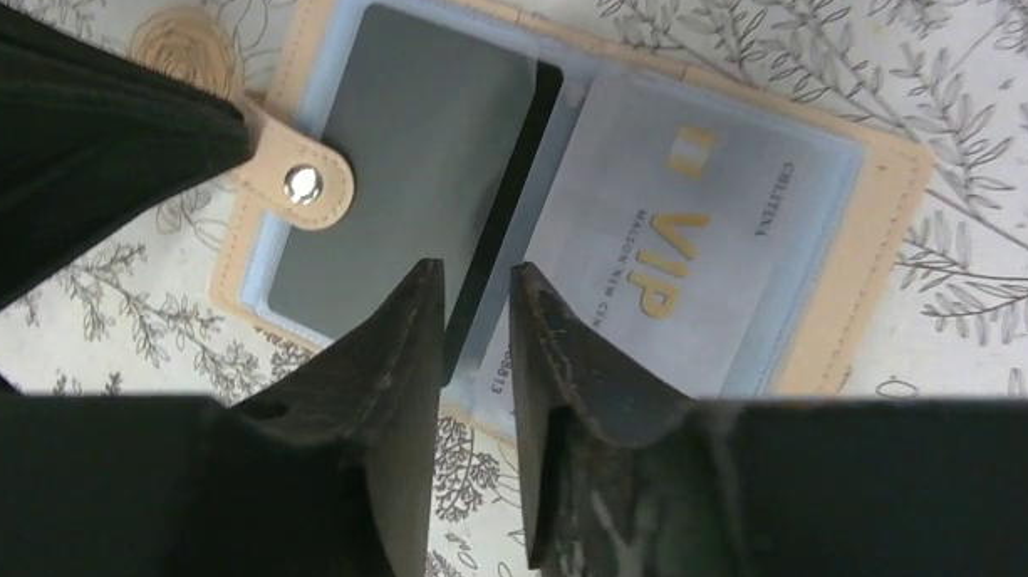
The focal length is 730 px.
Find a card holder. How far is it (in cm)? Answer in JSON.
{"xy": [701, 205], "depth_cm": 16.9}
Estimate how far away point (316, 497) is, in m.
0.047
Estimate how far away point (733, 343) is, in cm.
16.9
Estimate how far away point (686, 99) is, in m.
0.169
